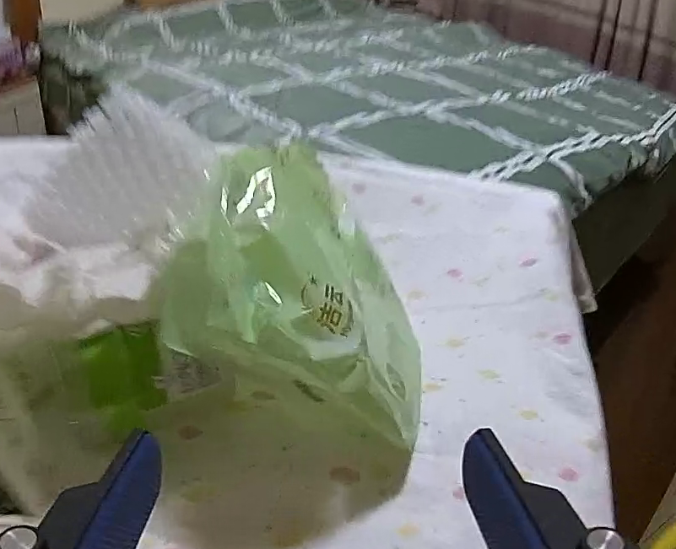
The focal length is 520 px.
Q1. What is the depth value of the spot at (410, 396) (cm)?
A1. About 20.2 centimeters.

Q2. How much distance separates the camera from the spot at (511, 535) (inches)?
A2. About 3.3 inches.

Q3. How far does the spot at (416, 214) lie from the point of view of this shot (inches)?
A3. About 13.6 inches.

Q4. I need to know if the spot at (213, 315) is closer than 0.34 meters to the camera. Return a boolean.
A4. True

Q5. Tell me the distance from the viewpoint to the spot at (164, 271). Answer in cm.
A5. About 18.1 centimeters.

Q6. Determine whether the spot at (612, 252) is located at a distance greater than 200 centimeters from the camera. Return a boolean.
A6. False

